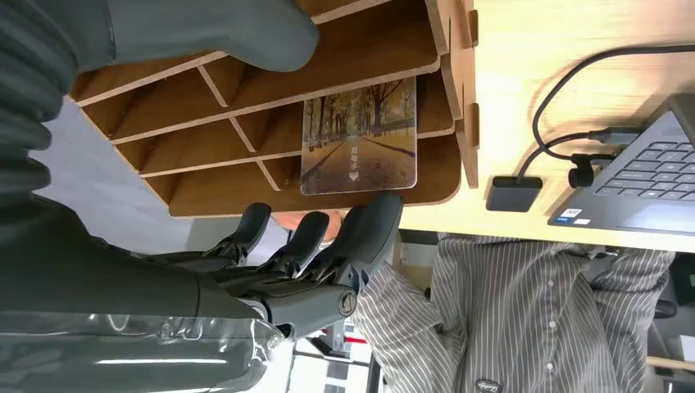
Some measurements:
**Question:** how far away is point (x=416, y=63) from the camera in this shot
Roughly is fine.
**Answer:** Its depth is about 13 centimeters.

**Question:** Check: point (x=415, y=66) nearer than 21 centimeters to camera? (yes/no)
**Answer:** Yes.

